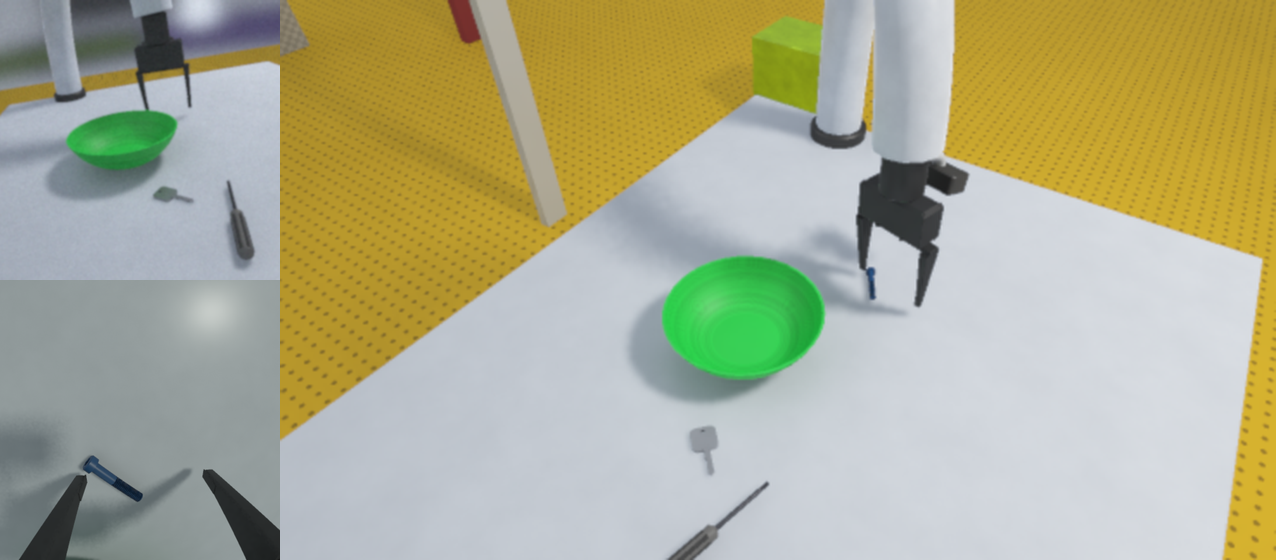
Q1. In this picture, how far from the camera is the bolt @ (111, 478)? A rough figure will do. Say it as you would aloud.
A1. twelve centimetres

Q2. Tell me which of the spot at (234, 370) and the spot at (95, 298) sits nearer to the lens.
A2. the spot at (95, 298)

Q3. From the viewpoint of this shot, is the spot at (102, 384) under 5 centimetres away? Return a boolean.
A3. false

